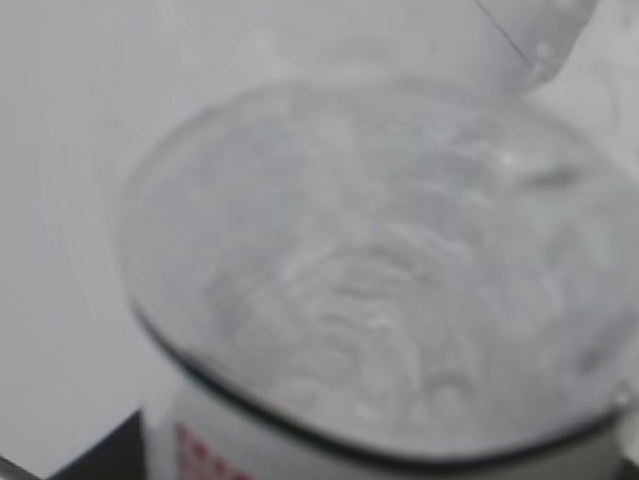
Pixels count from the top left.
Give the 3D distance separating pixel (126,475) and pixel (102,458).
Answer:
Measured in 3D, the distance from pixel (126,475) to pixel (102,458) is 0.7 cm.
What's the distance to pixel (126,475) from the camera position?
Answer:
From the lens, pixel (126,475) is about 7.9 cm away.
Estimate how far pixel (79,479) lies from pixel (613,474) in the physical scene.
Answer:
Straight-line distance, pixel (613,474) to pixel (79,479): 6.8 cm.
What's the distance from my viewpoint to pixel (79,479)?
Answer:
The distance between the lens and pixel (79,479) is 8.0 cm.
Estimate how far from the lens pixel (102,458) is.
Answer:
The camera is separated from pixel (102,458) by 8.4 cm.
please estimate depth for pixel (613,474)
Answer:
In camera coordinates, pixel (613,474) has a depth of 8.0 cm.
